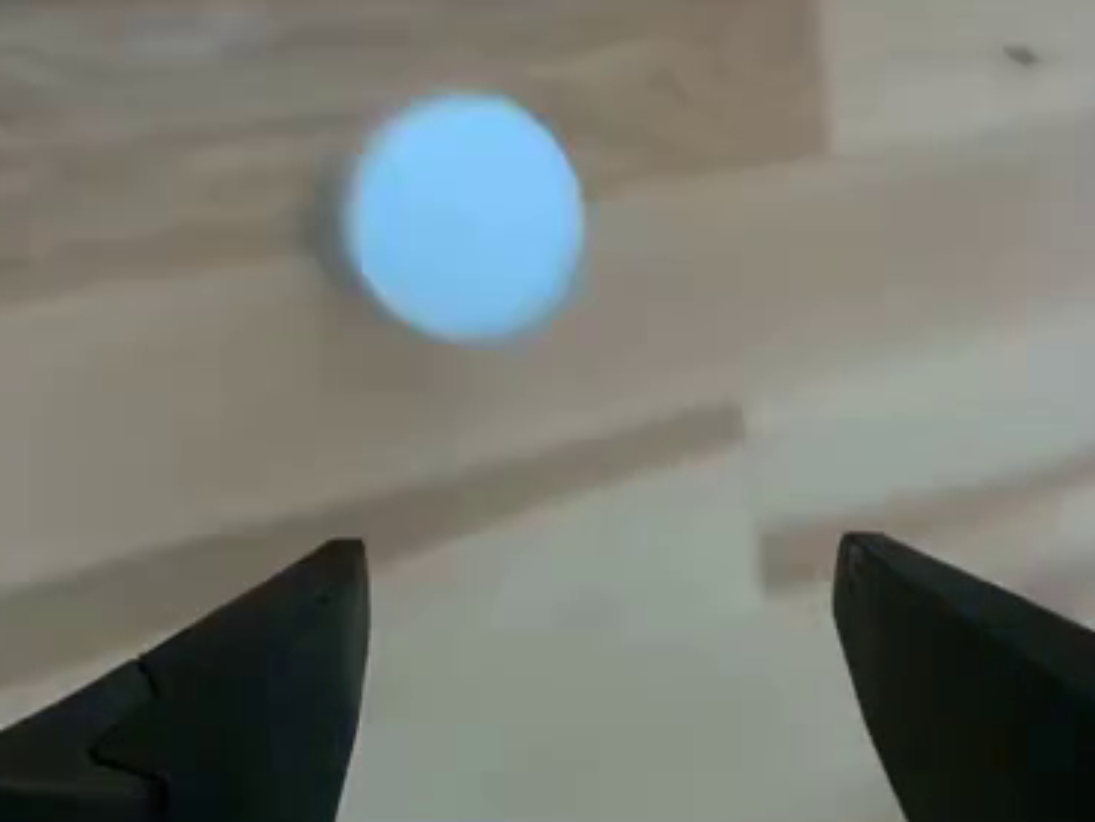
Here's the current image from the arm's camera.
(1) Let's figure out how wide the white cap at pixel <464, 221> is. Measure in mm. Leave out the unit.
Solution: 28
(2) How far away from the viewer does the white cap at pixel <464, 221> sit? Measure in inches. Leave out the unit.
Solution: 4.2
